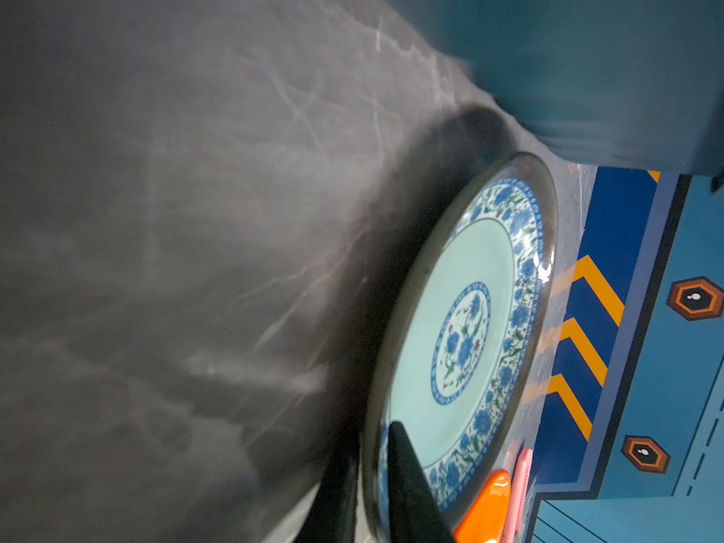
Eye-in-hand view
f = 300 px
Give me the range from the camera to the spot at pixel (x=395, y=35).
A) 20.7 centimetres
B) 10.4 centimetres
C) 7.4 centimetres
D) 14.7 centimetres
C) 7.4 centimetres

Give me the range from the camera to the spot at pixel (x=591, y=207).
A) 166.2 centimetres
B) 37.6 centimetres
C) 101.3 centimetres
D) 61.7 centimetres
B) 37.6 centimetres

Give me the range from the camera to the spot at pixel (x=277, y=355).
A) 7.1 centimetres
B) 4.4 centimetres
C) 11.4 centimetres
A) 7.1 centimetres

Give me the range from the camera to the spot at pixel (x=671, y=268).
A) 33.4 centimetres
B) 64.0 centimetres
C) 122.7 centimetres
A) 33.4 centimetres

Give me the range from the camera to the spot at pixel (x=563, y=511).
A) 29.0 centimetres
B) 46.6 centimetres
B) 46.6 centimetres

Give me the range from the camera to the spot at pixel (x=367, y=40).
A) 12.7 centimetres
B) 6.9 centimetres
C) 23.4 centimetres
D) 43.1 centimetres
B) 6.9 centimetres

